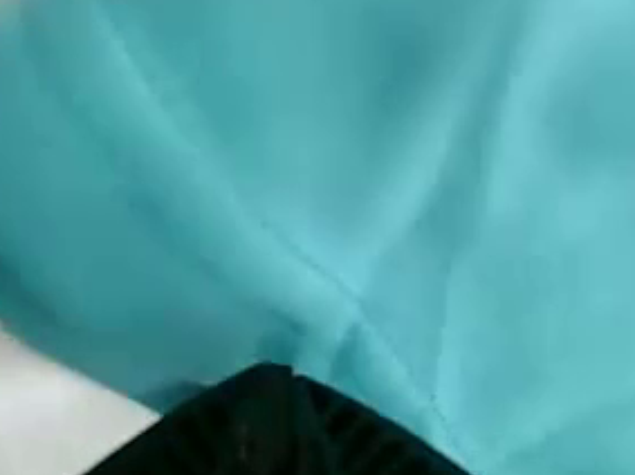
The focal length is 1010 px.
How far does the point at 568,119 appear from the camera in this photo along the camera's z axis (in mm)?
121

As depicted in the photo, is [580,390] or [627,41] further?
[580,390]

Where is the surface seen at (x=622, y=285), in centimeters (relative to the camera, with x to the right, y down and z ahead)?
(4.1, 0.6, 13.5)

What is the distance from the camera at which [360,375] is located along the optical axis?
13.5cm

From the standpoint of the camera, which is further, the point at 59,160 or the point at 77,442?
the point at 77,442

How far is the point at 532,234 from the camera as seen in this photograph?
0.129 meters

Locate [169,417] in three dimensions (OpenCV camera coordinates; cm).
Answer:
(-1.7, 2.1, 11.7)

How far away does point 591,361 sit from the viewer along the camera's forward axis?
0.466 ft

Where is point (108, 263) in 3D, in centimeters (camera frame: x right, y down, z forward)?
(-2.5, 0.3, 12.2)

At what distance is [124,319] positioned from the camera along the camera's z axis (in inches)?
4.95

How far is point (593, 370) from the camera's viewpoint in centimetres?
14.3

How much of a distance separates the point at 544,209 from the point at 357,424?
36 millimetres

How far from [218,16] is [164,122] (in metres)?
0.013

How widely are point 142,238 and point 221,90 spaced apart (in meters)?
0.020

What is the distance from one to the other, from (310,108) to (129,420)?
5.1 cm

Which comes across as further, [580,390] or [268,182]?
[580,390]

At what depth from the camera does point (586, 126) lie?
12.2cm

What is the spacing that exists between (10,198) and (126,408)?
3.5cm

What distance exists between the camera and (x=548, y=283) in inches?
5.26

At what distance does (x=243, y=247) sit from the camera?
12.3 centimetres

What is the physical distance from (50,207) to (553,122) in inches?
2.36
